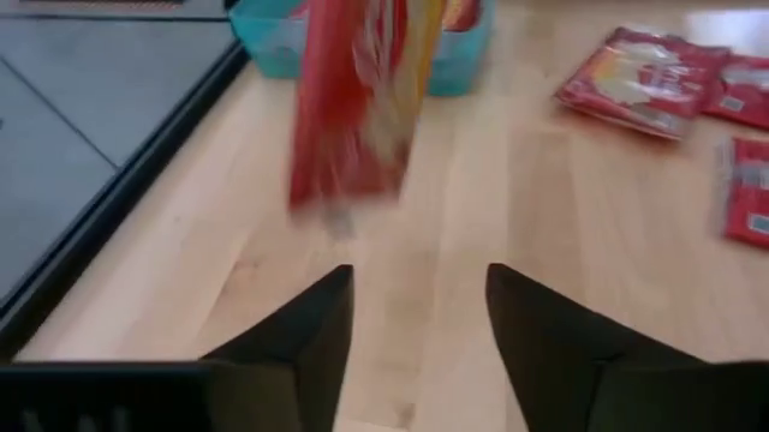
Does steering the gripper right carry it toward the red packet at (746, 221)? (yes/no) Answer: Yes
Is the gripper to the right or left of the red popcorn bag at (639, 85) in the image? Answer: Left
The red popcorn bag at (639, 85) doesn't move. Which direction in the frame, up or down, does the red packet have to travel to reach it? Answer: Up
